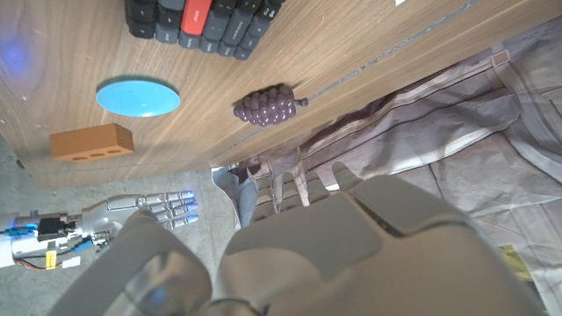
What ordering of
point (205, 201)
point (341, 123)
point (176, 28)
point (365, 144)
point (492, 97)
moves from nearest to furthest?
1. point (176, 28)
2. point (492, 97)
3. point (365, 144)
4. point (341, 123)
5. point (205, 201)

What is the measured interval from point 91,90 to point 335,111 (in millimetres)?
559

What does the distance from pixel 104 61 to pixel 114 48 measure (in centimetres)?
2.5

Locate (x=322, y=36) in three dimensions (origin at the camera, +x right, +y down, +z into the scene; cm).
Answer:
(6.1, -15.3, 26.0)

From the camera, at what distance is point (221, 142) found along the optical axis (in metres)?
0.63

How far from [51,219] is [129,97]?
0.23m

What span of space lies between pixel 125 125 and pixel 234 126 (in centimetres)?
23.0

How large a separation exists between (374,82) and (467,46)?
0.584ft

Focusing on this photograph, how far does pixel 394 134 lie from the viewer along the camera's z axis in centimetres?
56.7

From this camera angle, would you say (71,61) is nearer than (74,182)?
Yes

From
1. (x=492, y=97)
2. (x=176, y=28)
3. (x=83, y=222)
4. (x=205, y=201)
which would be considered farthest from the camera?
(x=205, y=201)

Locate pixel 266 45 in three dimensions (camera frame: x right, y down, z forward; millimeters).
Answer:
(-13, -137, 249)

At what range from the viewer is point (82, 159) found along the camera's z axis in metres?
0.35

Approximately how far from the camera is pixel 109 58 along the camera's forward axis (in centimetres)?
20.8

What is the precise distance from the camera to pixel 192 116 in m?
0.39

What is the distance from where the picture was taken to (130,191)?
826mm

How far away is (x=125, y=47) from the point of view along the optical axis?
200 mm

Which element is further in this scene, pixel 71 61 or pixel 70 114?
pixel 70 114

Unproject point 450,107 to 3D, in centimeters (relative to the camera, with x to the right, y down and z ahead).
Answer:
(44.2, -12.8, 49.9)

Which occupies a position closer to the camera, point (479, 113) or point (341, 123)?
point (479, 113)

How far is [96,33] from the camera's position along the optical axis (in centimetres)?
17.9

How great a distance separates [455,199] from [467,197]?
0.076 ft

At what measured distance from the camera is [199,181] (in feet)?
3.41
